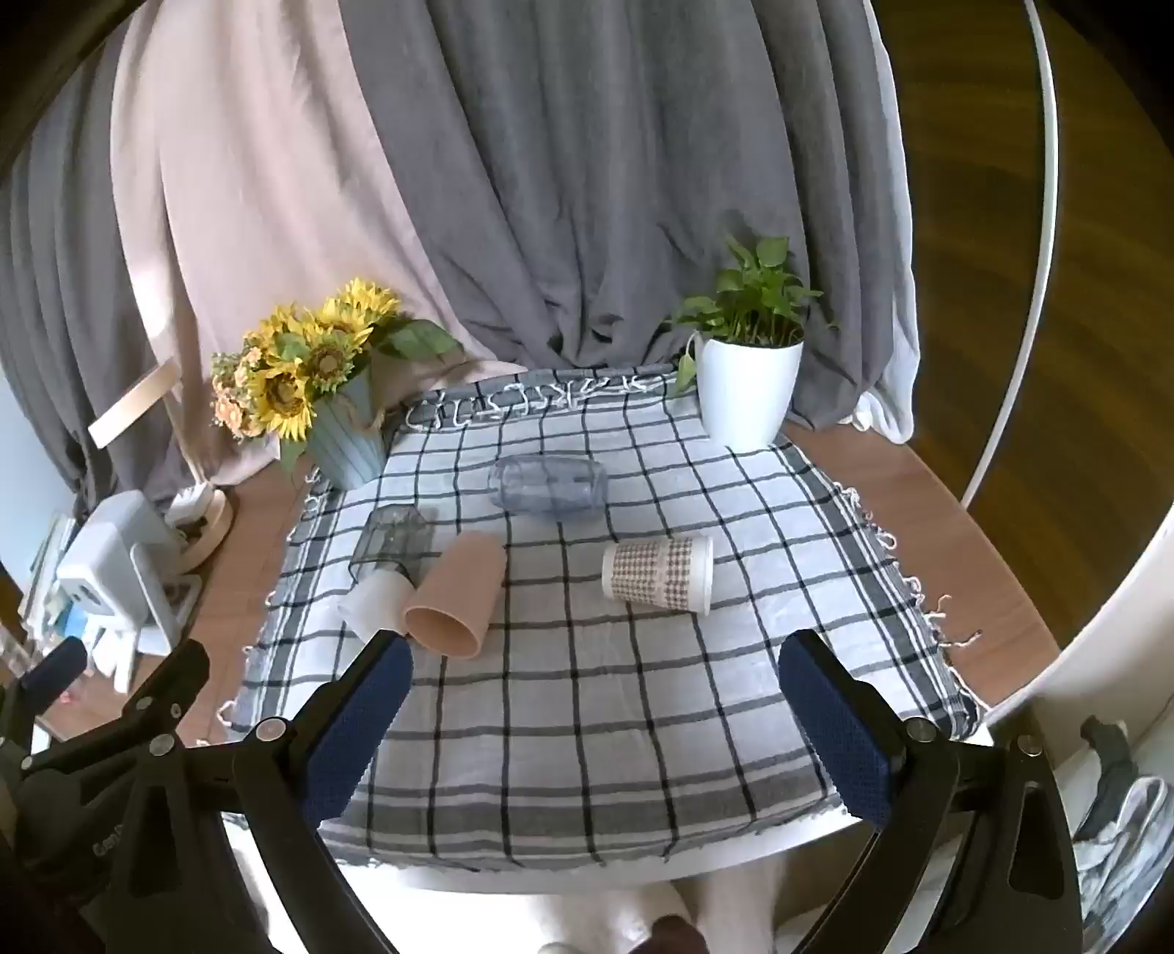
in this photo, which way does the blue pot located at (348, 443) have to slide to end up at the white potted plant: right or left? right
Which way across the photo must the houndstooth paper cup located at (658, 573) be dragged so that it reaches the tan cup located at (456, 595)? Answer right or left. left
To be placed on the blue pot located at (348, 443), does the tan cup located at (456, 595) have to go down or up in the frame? up
